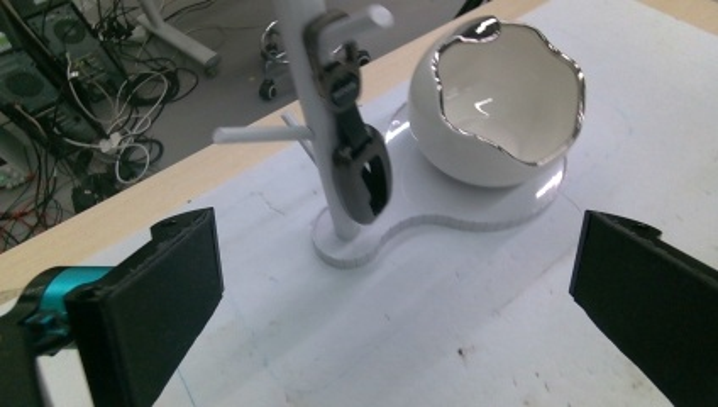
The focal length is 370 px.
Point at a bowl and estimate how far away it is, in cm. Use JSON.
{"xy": [497, 89], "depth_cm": 32.3}
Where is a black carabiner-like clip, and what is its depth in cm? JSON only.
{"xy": [359, 158], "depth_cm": 20.7}
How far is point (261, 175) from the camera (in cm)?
35.6
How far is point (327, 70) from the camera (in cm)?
16.3
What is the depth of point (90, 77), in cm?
129.4
